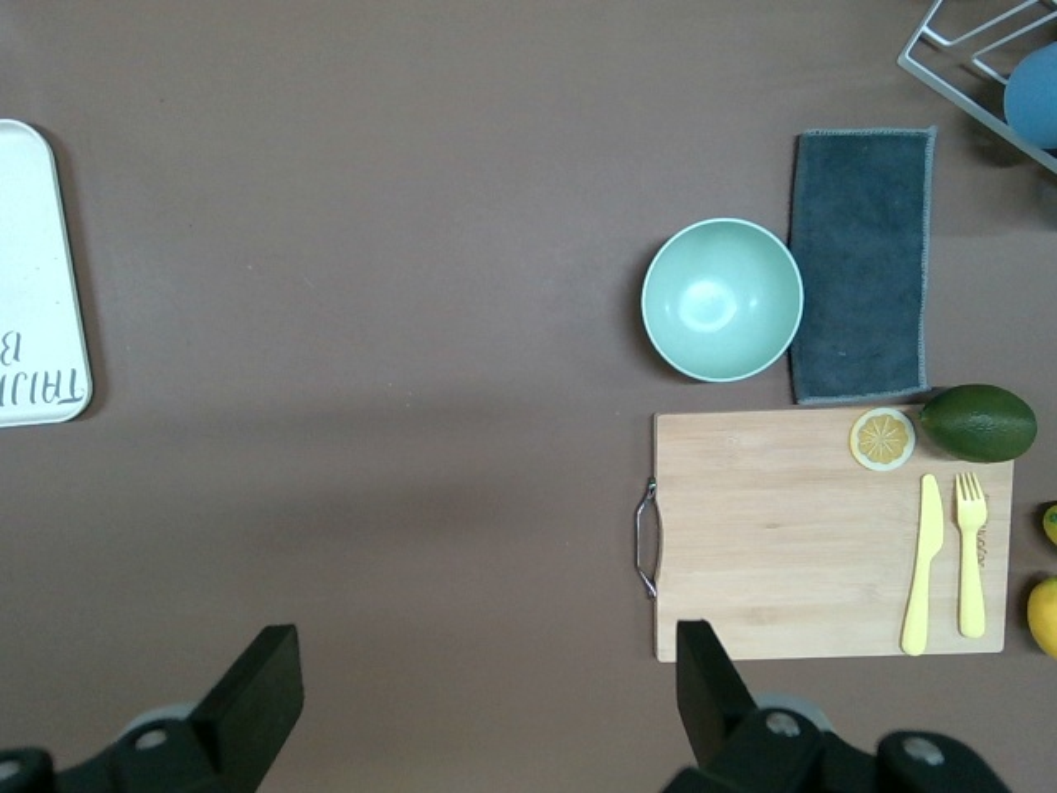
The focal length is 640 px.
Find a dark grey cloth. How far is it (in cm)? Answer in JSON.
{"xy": [864, 180], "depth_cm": 55.8}
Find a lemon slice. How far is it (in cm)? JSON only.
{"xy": [882, 433], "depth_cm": 57.3}
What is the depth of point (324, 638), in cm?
61.0
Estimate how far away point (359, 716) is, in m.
0.62
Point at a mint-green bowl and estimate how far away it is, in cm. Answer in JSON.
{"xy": [724, 288], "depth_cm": 56.1}
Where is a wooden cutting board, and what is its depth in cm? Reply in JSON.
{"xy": [790, 541], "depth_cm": 58.8}
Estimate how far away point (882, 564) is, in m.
0.59
